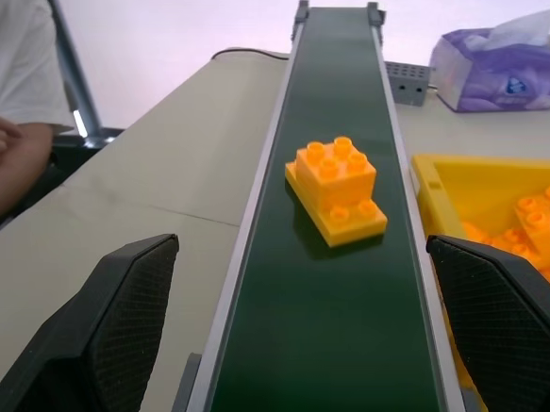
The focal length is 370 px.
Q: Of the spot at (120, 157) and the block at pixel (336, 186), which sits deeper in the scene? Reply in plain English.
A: Farther: the spot at (120, 157)
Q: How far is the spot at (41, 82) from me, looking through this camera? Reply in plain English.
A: Roughly 64.6 cm from the viewpoint.
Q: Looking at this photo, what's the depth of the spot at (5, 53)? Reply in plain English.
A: Around 59.8 cm.
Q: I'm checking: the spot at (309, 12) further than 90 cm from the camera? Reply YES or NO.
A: NO
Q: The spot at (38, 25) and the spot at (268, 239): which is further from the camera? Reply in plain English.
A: The spot at (38, 25) is the more distant one.
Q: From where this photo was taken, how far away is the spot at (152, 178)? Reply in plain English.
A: Its depth is about 35.4 cm.
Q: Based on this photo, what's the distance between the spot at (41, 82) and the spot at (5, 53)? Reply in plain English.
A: I'd say 6.4 cm.
